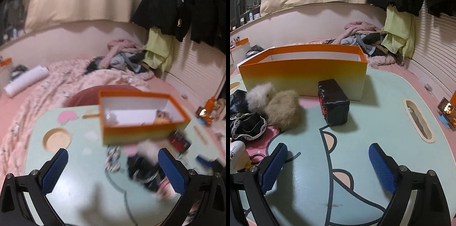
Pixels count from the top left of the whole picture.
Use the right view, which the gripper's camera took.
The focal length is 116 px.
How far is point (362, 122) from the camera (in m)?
0.150
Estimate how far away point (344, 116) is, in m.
0.136
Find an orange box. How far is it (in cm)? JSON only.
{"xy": [302, 72], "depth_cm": 16.1}
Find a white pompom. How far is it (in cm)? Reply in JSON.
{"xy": [260, 96], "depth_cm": 13.3}
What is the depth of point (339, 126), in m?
0.146
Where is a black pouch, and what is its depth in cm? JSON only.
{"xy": [335, 102], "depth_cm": 12.2}
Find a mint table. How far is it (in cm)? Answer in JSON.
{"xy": [384, 104], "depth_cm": 17.7}
